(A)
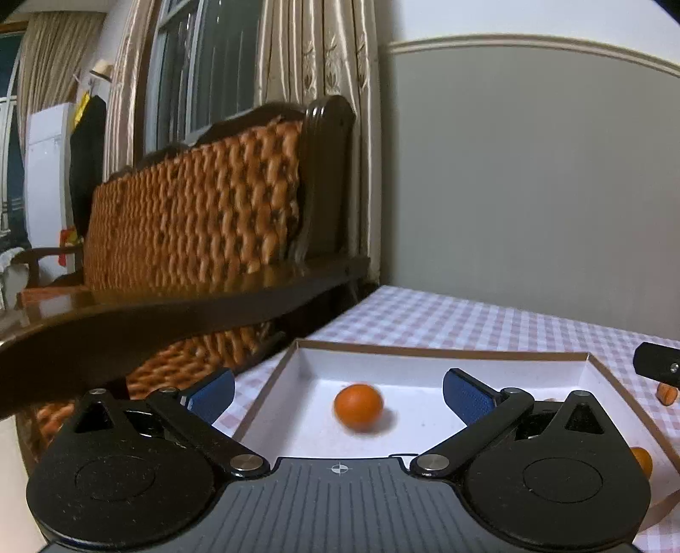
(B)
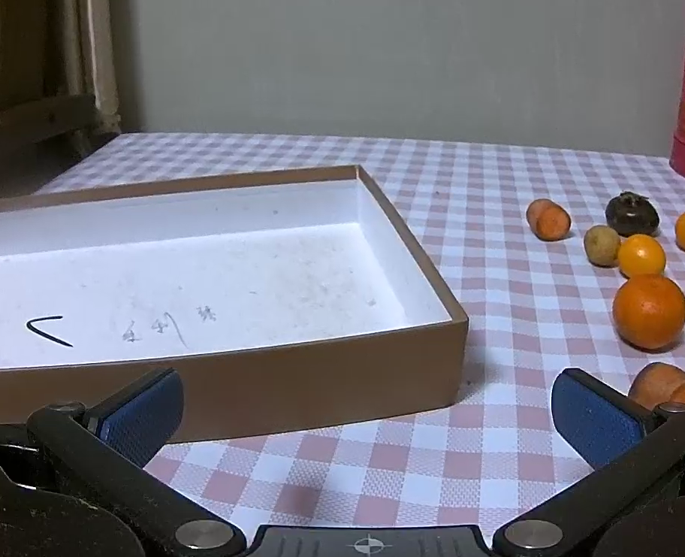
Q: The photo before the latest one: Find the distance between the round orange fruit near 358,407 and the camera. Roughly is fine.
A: The camera is 24 cm from the round orange fruit near 358,407.
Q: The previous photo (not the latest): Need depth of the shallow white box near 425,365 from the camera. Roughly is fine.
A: It's 30 cm away.
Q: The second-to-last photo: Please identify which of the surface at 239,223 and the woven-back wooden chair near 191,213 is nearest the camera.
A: That would be the surface at 239,223.
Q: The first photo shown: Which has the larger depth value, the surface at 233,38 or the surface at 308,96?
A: The farther one is the surface at 233,38.
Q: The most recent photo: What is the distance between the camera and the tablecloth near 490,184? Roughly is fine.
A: Around 50 cm.
